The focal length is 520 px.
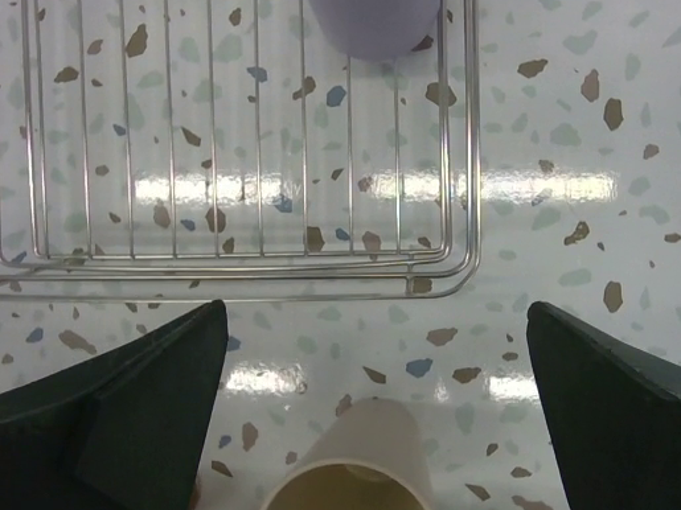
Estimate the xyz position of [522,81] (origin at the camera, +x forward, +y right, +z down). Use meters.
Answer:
(0.332, 0.120, -0.114)

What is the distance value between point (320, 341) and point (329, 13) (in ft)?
0.681

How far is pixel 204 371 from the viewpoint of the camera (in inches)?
5.32

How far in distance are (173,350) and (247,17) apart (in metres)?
0.309

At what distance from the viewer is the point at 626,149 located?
322 millimetres

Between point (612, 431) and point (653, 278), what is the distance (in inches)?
11.06

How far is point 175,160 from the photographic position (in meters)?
0.376

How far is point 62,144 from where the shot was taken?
0.390m

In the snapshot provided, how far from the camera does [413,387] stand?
353 millimetres

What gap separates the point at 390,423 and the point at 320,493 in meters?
0.058

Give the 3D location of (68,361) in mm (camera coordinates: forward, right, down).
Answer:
(396, -200, 78)

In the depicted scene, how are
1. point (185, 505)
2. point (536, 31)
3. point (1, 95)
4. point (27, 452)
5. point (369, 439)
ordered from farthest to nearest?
1. point (1, 95)
2. point (536, 31)
3. point (369, 439)
4. point (185, 505)
5. point (27, 452)

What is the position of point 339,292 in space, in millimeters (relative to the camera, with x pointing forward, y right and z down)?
(359, 0, 26)

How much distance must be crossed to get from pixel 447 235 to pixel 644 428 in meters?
0.271

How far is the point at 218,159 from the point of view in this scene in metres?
0.370

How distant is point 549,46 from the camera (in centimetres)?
32.8

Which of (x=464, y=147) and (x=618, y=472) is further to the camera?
(x=464, y=147)

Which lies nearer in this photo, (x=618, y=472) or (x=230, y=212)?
(x=618, y=472)

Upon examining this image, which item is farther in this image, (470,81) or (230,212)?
(230,212)

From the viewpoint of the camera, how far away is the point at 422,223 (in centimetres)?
34.7

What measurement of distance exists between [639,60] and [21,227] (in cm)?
44.7

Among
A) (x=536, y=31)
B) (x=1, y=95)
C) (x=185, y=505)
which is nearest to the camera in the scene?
(x=185, y=505)

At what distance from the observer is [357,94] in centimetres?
35.2
